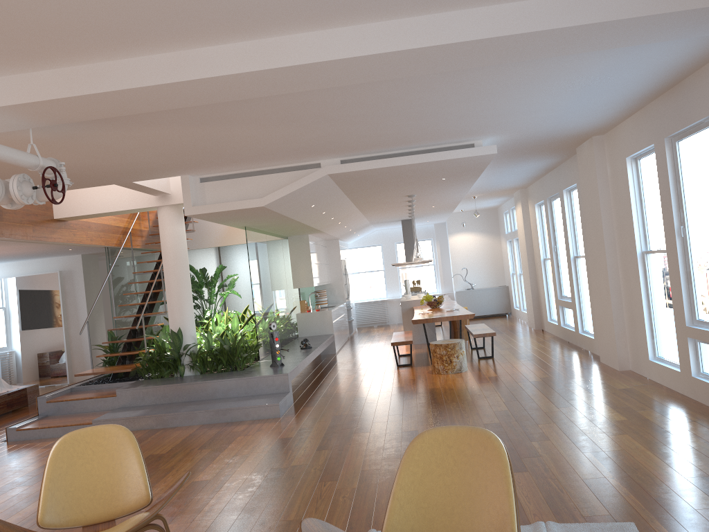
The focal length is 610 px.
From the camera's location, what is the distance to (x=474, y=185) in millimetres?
10487

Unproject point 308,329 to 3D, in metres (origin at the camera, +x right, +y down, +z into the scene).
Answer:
(-0.86, 1.18, 11.48)

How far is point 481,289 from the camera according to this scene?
1527 centimetres

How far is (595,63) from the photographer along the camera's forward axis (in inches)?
168

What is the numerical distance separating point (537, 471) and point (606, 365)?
385cm

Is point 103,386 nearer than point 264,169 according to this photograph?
No

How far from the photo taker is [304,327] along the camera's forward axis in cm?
1149

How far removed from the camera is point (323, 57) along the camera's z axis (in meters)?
3.42

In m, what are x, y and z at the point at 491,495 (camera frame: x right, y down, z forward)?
(0.53, 0.89, 2.39)

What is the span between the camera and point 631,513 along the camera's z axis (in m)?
3.27

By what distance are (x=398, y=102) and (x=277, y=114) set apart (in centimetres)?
93

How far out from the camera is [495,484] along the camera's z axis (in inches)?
94.4

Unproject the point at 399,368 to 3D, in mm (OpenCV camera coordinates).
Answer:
(656, 1486, 8876)

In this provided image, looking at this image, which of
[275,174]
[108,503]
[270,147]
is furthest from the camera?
[275,174]

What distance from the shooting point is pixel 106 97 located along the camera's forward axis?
11.9 feet

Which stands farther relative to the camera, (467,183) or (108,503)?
(467,183)

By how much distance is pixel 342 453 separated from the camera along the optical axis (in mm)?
4964

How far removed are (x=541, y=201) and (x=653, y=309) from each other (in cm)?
453

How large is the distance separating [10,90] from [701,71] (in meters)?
4.81

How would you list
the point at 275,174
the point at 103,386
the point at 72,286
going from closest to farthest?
the point at 275,174 < the point at 103,386 < the point at 72,286

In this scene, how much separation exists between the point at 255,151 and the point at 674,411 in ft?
14.3

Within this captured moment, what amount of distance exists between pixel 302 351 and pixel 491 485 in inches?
270
